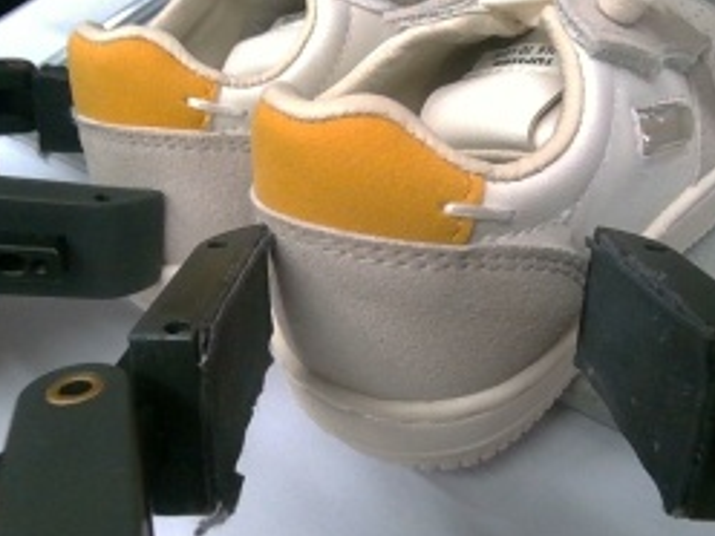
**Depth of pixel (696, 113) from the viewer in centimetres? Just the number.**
12.8

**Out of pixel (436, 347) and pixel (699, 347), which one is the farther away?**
pixel (436, 347)

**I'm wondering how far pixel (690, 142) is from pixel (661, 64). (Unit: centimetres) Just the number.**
1.8

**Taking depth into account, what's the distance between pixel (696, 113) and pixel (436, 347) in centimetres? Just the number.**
7.4

